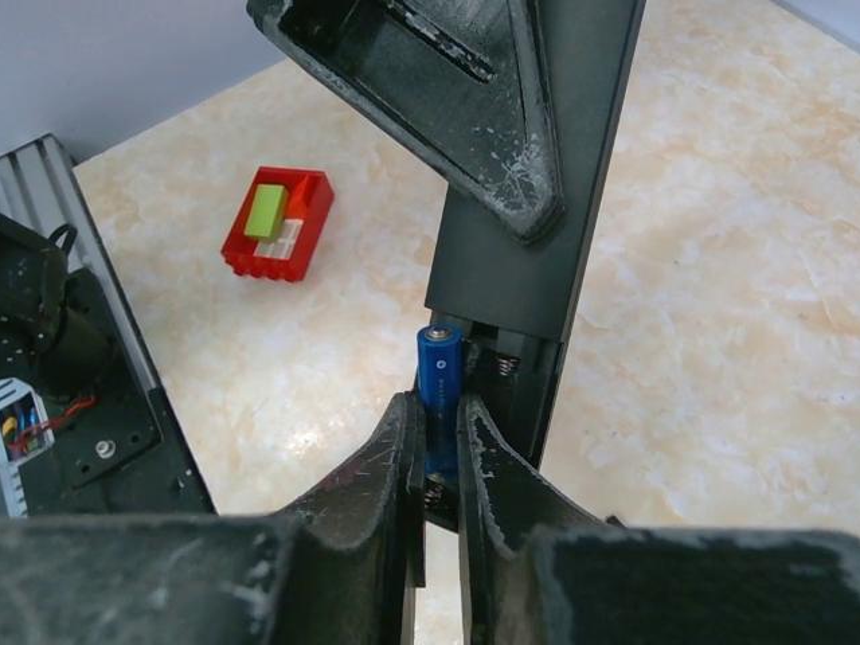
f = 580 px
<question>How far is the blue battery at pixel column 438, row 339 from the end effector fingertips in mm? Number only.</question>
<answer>22</answer>
